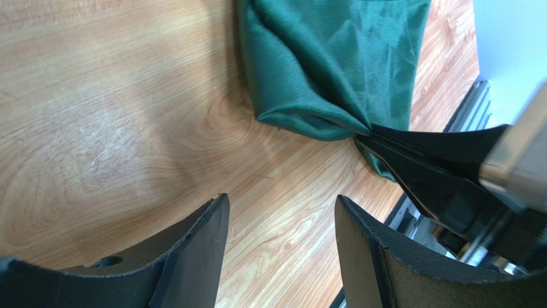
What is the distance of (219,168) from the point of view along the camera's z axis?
16.6 centimetres

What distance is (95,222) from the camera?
4.88 inches

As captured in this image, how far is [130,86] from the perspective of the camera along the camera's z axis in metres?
0.134

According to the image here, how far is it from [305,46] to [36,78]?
5.24 inches

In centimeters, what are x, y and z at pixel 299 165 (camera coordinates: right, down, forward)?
(1.7, 0.8, 21.2)

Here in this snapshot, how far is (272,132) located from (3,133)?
12.4 centimetres

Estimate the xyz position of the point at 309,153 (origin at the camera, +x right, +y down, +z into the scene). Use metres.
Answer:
(0.025, 0.000, 0.220)

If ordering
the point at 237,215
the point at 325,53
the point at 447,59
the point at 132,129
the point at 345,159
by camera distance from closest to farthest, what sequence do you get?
the point at 132,129 → the point at 237,215 → the point at 325,53 → the point at 345,159 → the point at 447,59

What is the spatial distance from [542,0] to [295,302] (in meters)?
0.628

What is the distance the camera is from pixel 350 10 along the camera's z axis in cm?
24.7

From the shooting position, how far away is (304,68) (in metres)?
0.199

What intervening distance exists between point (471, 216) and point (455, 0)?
0.446 meters

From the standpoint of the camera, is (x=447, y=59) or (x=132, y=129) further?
(x=447, y=59)

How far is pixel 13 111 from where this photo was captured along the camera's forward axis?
0.107 metres

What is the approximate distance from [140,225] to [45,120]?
0.054 m

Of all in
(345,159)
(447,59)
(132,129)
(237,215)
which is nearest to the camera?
(132,129)

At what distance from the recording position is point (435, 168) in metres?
0.175

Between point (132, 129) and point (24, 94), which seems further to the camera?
point (132, 129)

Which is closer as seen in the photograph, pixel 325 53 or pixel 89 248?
pixel 89 248

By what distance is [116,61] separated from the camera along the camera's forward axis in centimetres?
13.0

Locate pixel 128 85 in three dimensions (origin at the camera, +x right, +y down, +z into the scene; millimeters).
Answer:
(-60, -28, 133)

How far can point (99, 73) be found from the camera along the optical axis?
0.125 metres

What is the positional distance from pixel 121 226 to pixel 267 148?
0.090 meters
